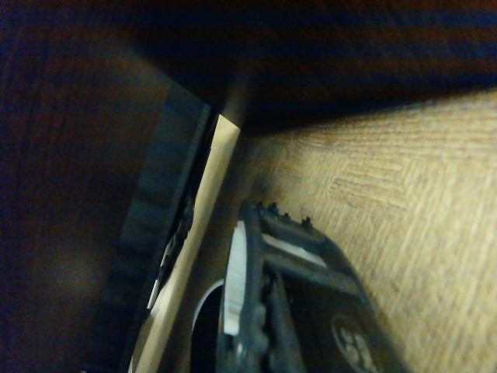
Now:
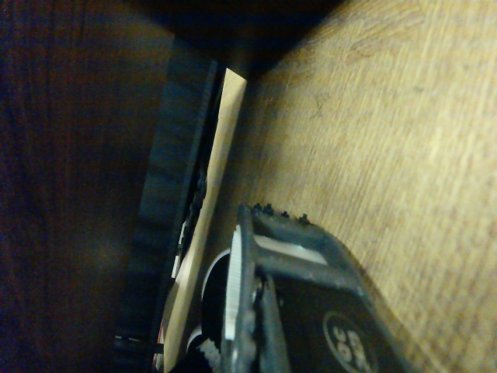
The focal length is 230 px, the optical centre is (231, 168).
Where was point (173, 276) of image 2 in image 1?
[149, 306]
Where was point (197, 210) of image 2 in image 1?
[181, 241]
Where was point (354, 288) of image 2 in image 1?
on the gripper
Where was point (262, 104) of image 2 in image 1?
[253, 168]
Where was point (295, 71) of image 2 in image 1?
[287, 158]
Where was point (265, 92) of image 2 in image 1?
[258, 158]
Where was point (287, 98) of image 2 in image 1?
[278, 184]
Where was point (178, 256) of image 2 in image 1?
[156, 287]
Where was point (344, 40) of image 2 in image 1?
[335, 164]
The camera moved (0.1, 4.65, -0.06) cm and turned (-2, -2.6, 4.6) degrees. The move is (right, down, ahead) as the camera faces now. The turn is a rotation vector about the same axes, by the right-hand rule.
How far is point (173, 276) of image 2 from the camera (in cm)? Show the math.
Match in image 1: (149, 306)
Lens distortion: small
Corrected for the turn = (149, 306) rotated by (2, 2.6, -4.6) degrees = (173, 299)
Parallax in y = 299 − 276 = 23 px
Pixels from centre = 299 − 168 = 131 px
Depth = (focal length × move down − pixels from centre × move ahead) ÷ parallax = (230 × 4.65 − 131 × (-0.06)) ÷ 23 = (1069.5 − (-7.86)) ÷ 23 = 1077.36 ÷ 23 = 46.8 cm
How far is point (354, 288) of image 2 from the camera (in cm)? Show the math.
Match in image 1: it moves with the camera, so can't triangulate
Depth ≈ 6.0 cm
